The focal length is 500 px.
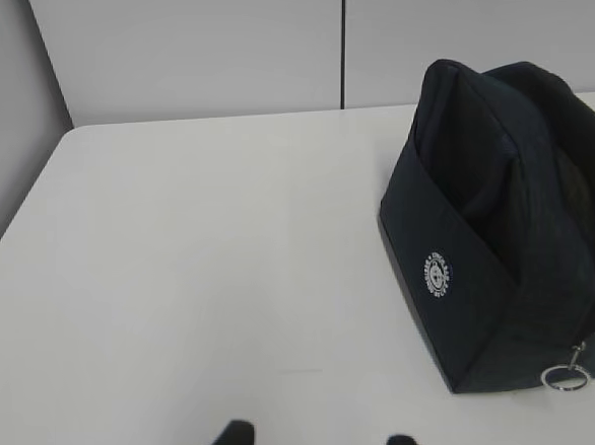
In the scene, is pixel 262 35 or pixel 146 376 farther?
pixel 262 35

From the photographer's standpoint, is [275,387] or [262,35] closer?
[275,387]

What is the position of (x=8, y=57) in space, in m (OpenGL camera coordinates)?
(-0.337, 0.194, -0.587)

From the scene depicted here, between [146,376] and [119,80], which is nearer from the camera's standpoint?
[146,376]

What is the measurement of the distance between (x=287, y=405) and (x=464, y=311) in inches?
5.65

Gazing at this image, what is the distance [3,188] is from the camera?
578 mm

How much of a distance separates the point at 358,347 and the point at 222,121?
40.2 cm

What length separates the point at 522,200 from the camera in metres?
0.299

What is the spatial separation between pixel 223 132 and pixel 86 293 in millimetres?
291

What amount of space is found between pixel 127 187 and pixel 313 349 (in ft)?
1.011

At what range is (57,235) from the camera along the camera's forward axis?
52.2 cm

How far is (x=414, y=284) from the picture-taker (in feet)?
1.395

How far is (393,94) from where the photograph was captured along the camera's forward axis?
2.317ft

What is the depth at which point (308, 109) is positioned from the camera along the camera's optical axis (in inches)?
28.01

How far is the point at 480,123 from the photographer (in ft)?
1.137

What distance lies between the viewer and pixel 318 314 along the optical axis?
1.409 feet

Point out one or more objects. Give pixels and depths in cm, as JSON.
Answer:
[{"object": "printed white round logo", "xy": [439, 277], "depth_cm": 38.6}]

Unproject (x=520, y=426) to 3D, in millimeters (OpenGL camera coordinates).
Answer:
(153, -140, -351)
